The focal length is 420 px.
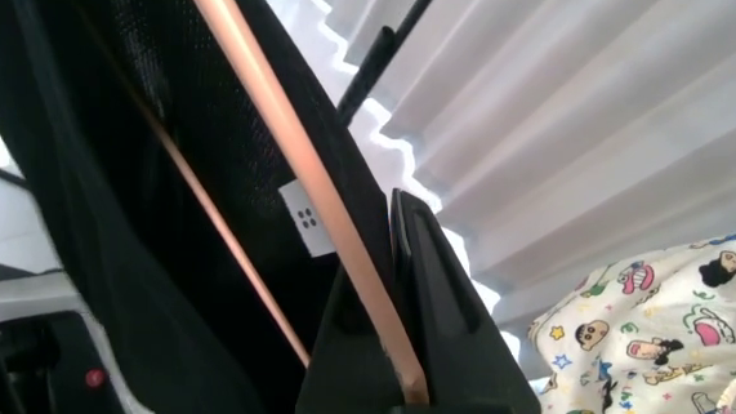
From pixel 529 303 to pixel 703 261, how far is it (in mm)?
737

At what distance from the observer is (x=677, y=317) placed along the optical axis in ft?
1.75

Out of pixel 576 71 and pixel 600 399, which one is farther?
pixel 576 71

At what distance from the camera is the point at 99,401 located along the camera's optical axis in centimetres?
71.1

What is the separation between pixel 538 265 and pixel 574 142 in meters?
0.38

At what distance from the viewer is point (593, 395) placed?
576 millimetres

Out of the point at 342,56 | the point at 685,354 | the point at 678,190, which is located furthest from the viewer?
the point at 342,56

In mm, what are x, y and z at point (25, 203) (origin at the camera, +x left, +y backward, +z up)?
(834, -978, 10)

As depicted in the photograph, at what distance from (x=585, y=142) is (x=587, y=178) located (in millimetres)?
92

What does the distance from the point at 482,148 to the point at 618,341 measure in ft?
2.66

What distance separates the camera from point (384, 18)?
4.728ft

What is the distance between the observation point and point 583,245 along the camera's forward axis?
3.696 ft

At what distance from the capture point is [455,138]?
134.7 cm

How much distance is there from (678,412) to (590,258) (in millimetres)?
707

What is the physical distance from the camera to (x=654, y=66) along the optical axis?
880mm

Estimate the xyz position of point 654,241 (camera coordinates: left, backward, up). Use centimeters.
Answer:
(-66.4, -98.3, -8.1)

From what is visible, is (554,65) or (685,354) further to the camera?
(554,65)

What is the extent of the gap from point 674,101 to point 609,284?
0.47 m

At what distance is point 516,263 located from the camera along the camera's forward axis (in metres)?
1.30

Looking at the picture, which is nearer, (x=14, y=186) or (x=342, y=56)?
(x=14, y=186)

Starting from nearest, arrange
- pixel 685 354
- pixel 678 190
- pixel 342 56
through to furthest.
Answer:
pixel 685 354 → pixel 678 190 → pixel 342 56

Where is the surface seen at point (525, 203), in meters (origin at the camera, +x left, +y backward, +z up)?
(-0.463, -1.248, 0.012)

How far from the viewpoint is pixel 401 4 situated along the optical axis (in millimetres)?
1370
